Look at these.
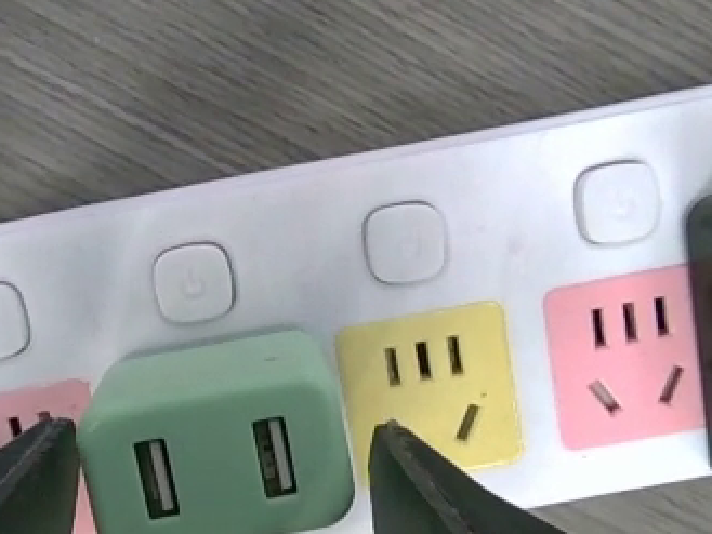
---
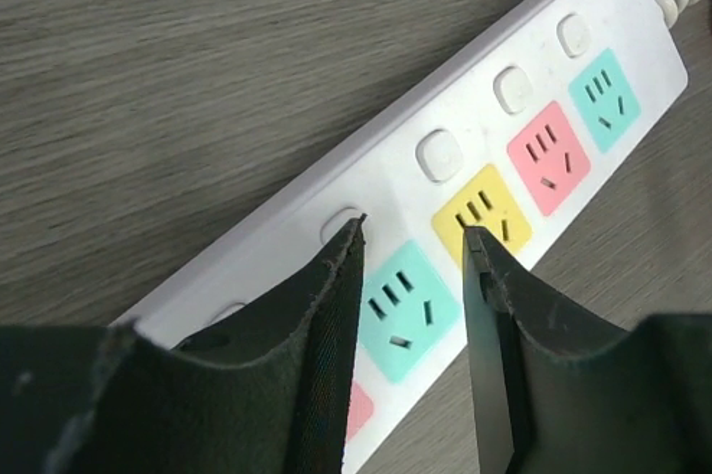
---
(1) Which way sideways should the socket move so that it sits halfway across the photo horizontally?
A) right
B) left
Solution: B) left
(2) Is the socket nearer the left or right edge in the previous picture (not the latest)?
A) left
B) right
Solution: B) right
